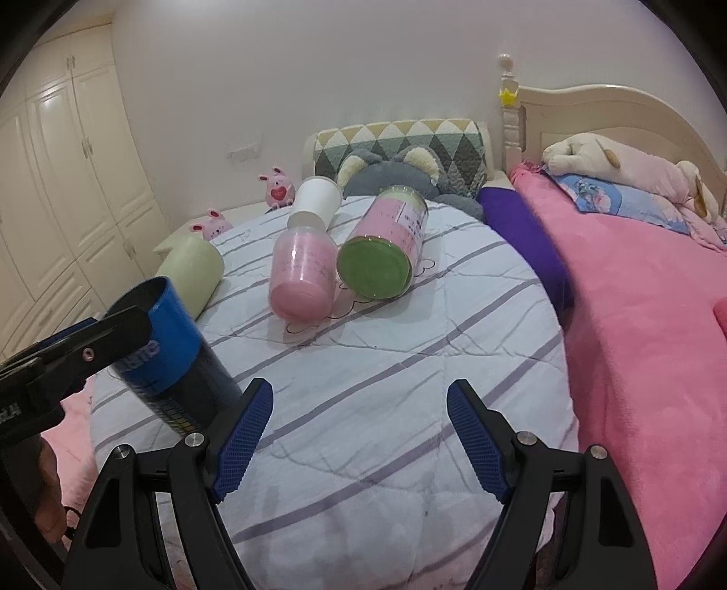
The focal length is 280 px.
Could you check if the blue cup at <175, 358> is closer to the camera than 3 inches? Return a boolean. false
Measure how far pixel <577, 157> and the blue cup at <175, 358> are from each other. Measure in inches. 44.6 inches
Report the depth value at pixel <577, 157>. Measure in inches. 25.0 inches
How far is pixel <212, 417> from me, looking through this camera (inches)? 6.1 inches
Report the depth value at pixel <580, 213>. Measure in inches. 23.3 inches
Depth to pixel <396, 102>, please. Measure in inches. 35.3 inches
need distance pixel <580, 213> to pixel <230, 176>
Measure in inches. 63.8 inches
